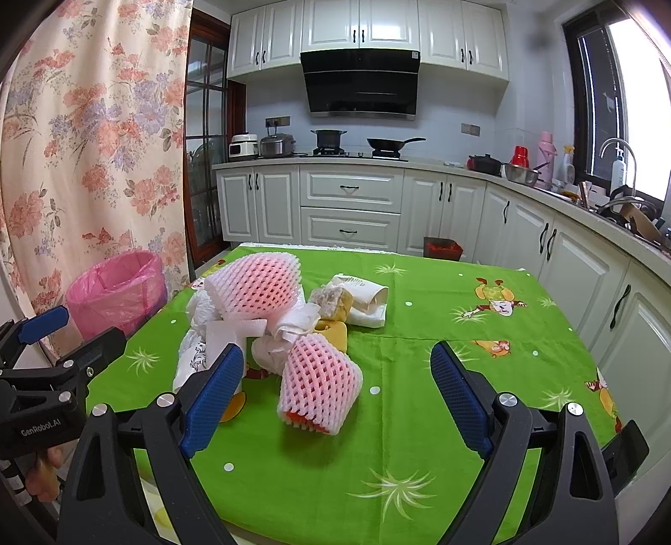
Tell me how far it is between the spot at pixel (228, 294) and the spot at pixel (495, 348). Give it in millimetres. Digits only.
374
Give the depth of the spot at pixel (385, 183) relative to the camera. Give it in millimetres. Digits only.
1679
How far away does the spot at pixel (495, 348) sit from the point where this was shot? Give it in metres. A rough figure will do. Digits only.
0.33
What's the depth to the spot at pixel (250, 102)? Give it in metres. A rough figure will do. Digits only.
2.09
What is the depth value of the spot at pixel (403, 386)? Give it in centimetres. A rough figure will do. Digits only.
29
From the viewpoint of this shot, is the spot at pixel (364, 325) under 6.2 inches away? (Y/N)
N
